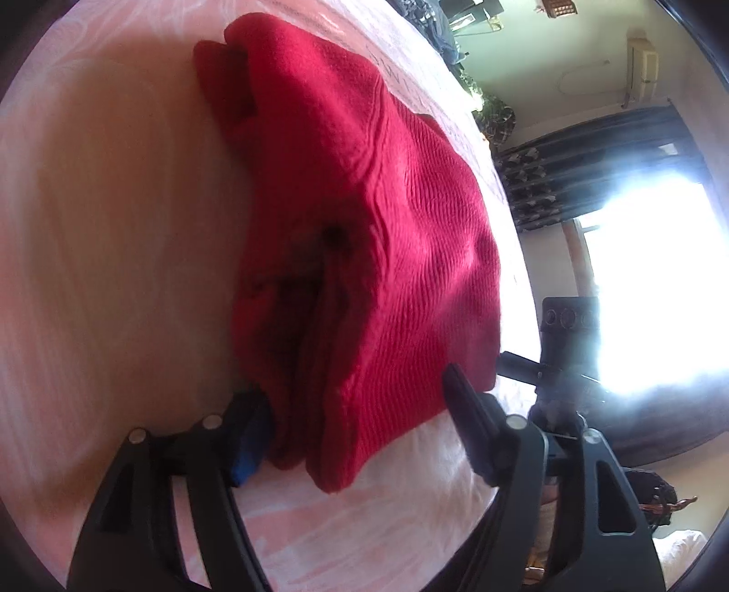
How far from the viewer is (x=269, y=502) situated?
0.247ft

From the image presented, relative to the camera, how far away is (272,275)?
90 mm

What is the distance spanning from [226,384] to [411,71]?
0.499m

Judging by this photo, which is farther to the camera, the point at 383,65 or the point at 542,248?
the point at 542,248

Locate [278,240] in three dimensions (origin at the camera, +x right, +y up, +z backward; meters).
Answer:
(-0.030, 0.020, -0.090)

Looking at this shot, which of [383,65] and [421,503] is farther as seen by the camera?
[383,65]

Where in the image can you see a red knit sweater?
[365,219]

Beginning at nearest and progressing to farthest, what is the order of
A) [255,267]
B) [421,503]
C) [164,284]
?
[164,284], [255,267], [421,503]

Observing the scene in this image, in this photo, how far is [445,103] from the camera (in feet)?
1.508

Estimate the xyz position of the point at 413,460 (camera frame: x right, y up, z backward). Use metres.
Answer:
(0.028, -0.095, -0.143)

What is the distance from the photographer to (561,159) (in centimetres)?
193.5

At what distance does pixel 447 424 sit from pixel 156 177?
0.214 meters

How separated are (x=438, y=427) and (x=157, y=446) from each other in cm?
16.5

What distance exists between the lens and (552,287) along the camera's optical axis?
2.072 metres

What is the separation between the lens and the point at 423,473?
147 millimetres

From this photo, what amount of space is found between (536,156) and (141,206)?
301.7 cm

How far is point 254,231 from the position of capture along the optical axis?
0.093 m

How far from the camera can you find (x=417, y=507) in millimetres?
134

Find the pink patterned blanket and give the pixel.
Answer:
(114,228)
